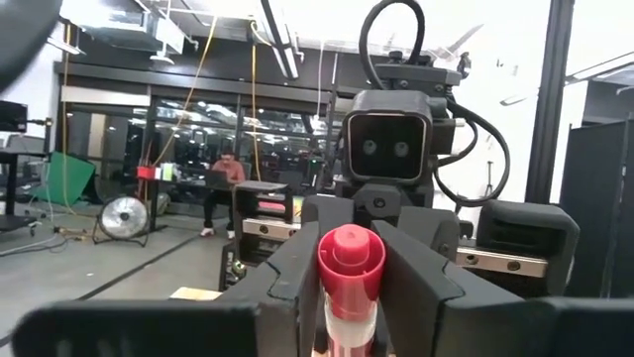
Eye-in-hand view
How far from the camera would you say point [65, 66] is? Give it in centimetres.

466 cm

From where this photo was taken, how far away is point [133, 59]? Give it in centimetres.

466 cm

How much distance lies between point [133, 59] and point [445, 27], point to point? Give it in centimetres.

433 cm

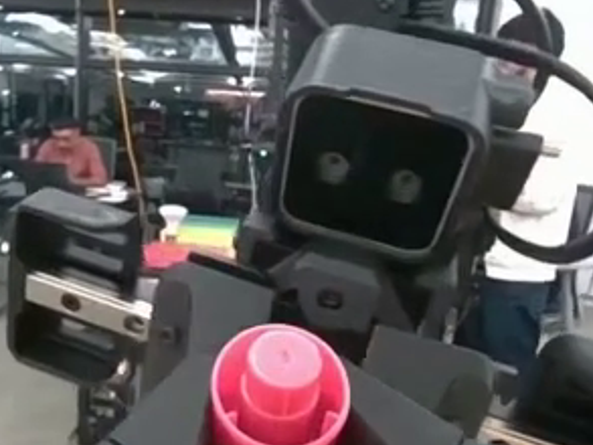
How far from the camera would you say point [413, 51] is? Give it in centimetres.

18 cm

From where this photo was taken, how far away is point [253, 359]? Give it in centimetres.

8 cm

How much distance lies between point [124, 59] and point [533, 399], point to point? Give it in centimetres.

457 cm

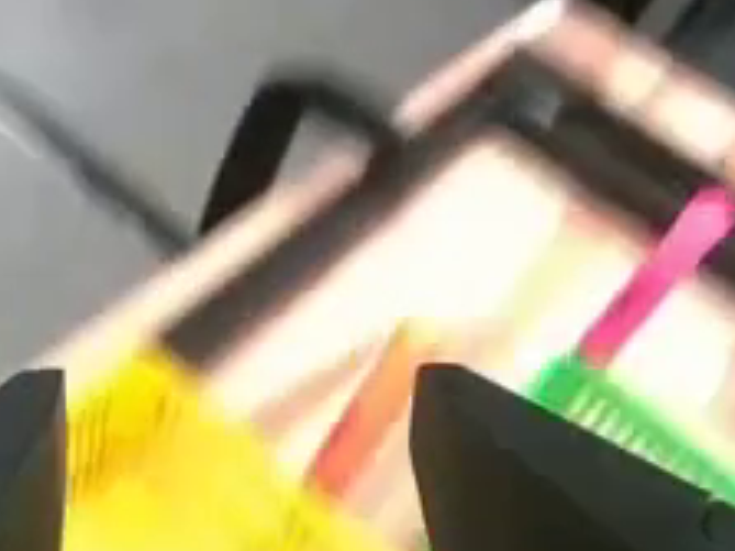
How far from the camera would you say point [423, 57] is? Give it in centimetres.

231 cm

From where this photo was taken, how far away is point [70, 150]? Give it in centimetres.

175 cm

How much distance lies between point [70, 150] and point [120, 371], point to point? Give it in centimetres.

145 cm

